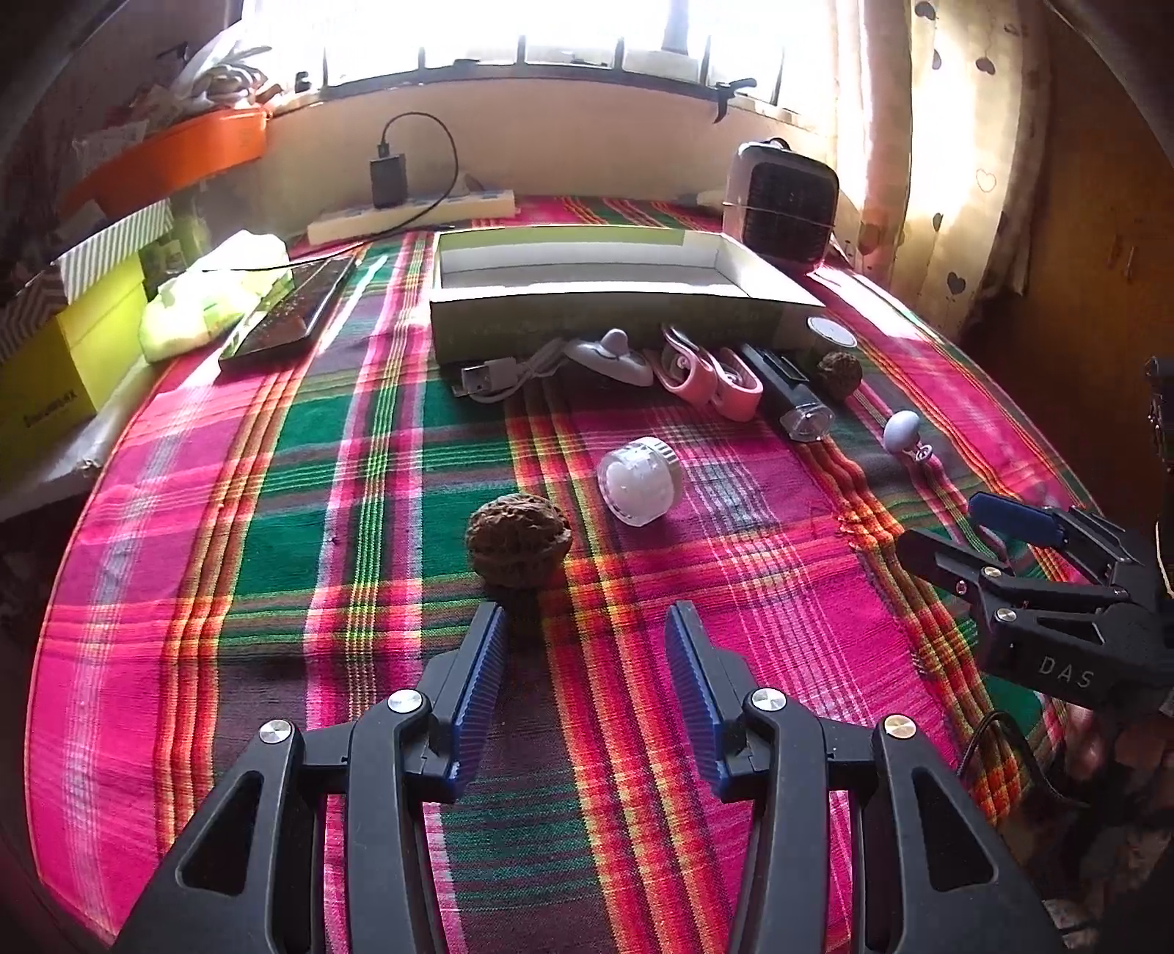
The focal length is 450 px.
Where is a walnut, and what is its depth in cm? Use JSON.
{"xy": [515, 538], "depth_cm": 12.7}
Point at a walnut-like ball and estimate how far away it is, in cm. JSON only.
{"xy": [837, 372], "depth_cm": 22.1}
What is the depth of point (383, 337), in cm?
24.2
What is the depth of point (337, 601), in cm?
13.0
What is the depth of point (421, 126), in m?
0.43
